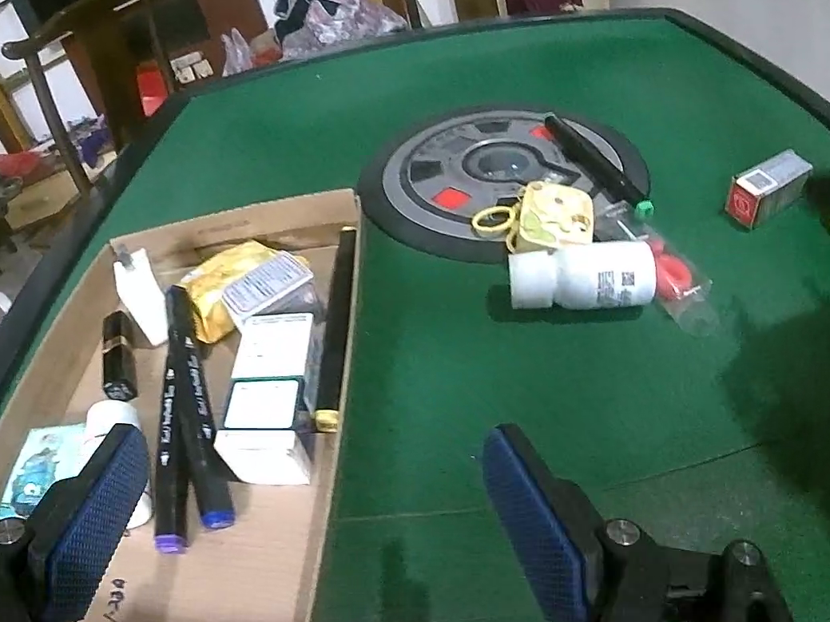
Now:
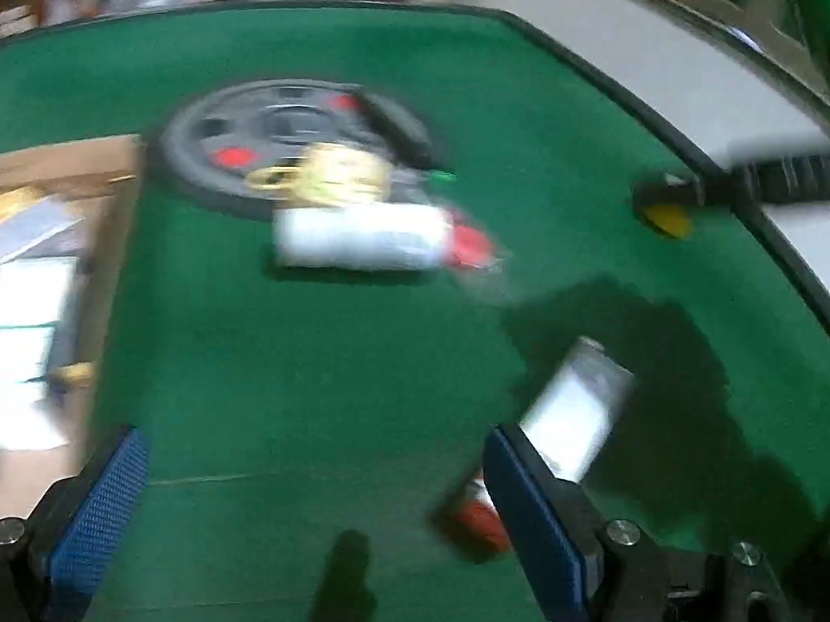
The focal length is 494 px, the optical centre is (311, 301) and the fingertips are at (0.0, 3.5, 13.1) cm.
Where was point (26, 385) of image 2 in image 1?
[285, 432]
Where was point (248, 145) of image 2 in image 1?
[461, 187]
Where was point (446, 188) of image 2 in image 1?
[647, 216]
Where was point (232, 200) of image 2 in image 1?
[453, 243]
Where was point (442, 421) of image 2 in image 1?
[669, 454]
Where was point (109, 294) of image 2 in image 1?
[347, 342]
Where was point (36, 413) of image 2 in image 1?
[290, 456]
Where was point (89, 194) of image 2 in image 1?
[311, 244]
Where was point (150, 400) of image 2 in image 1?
[392, 442]
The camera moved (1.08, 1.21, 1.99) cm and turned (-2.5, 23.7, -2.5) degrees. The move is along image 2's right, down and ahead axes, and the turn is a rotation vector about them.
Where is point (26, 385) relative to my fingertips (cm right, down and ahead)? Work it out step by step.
Match in image 1: (285, 432)
Lens distortion: too large to triangulate
Depth ~ 15.4 cm
Right of the camera ~ -10.2 cm
Down from the camera ~ 3.0 cm
Offset = (right, down, depth) - fingertips = (-10.2, 3.0, 15.4) - (0.0, 3.5, 13.1) = (-10.2, -0.5, 2.3) cm
Between the fingers? no
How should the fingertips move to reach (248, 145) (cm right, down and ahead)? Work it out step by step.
Match in image 1: (461, 187)
Lens distortion: small
Without the rotation = (461, 187) rotated by (2.5, -23.7, 2.5) degrees = (258, 171)
Parallax in y = 171 - 145 = 26 px
Pixels from centre = 171 - 301 = -130 px
Depth = (focal length * move down - pixels from centre * move ahead) / parallax = (494 * 1.21 - (-130) * 1.99) / 26 = (597.74 - (-258.7)) / 26 = 856.44 / 26 = 32.9 cm
Right of the camera ~ -4.4 cm
Down from the camera ~ -10.9 cm
Offset = (right, down, depth) - fingertips = (-4.4, -10.9, 32.9) - (0.0, 3.5, 13.1) = (-4.4, -14.4, 19.8) cm
Between the fingers? no
